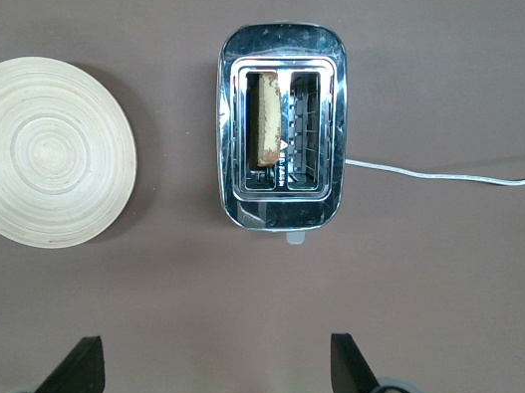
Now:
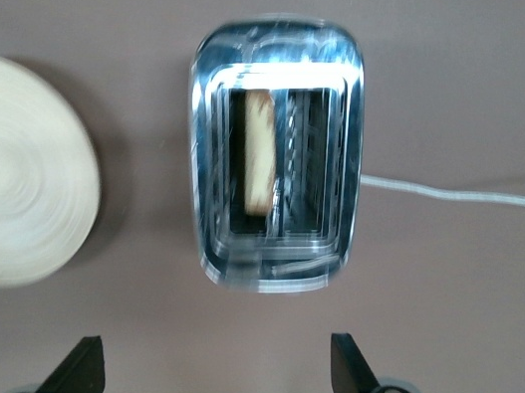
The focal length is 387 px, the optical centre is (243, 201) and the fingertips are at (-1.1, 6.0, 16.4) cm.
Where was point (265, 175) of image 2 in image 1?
[273, 133]
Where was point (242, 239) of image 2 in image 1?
[255, 187]
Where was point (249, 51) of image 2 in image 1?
[261, 44]
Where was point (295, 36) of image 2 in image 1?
[295, 34]
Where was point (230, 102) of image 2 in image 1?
[247, 82]
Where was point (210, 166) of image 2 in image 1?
[232, 129]
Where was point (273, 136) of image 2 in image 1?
[279, 104]
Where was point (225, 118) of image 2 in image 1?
[244, 94]
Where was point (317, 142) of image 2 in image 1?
[313, 122]
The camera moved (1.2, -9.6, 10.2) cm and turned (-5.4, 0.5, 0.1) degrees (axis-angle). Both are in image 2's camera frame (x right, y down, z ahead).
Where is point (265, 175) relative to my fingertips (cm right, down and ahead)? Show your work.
Same point in image 1: (273, 133)
Lens distortion: small
Without the rotation = (273, 133) rotated by (5.4, -0.5, -0.1) degrees = (270, 95)
Disparity in y = 95 - 175 = -80 px
Pixels from centre = 95 - 201 = -106 px
Depth = (focal length · move down - pixels from centre · move ahead) / disparity = (387 · (-9.6) - (-106) · 10.2) / (-80) = (-3715.2 - (-1081.2)) / (-80) = -2634 / (-80) = 32.9 cm
Right of the camera = (x - centre x) · depth / focal length = (265 - 243) · 32.9 / 387 = 1.9 cm
Down from the camera = (y - centre y) · depth / focal length = (175 - 201) · 32.9 / 387 = -2.2 cm
From the fingertips = (right, down, depth) - fingertips = (1.9, -2.2, 32.9) - (-1.1, 6.0, 16.4) = (3.0, -8.2, 16.5) cm
Would closing now pinch that exact spot? no
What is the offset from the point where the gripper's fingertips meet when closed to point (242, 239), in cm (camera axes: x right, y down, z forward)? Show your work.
Same point in image 1: (255, 187)
Lens distortion: small
Without the rotation = (255, 187) rotated by (5.4, -0.5, -0.1) degrees = (252, 150)
Disparity in y = 150 - 239 = -89 px
Pixels from centre = 150 - 201 = -51 px
Depth = (focal length · move down - pixels from centre · move ahead) / disparity = (387 · (-9.6) - (-51) · 10.2) / (-89) = (-3715.2 - (-520.2)) / (-89) = -3195 / (-89) = 35.9 cm
Right of the camera = (x - centre x) · depth / focal length = (242 - 243) · 35.9 / 387 = -0.1 cm
Down from the camera = (y - centre y) · depth / focal length = (239 - 201) · 35.9 / 387 = 3.5 cm
From the fingertips = (right, down, depth) - fingertips = (-0.1, 3.5, 35.9) - (-1.1, 6.0, 16.4) = (1.0, -2.5, 19.5) cm
Would closing now pinch that exact spot? no
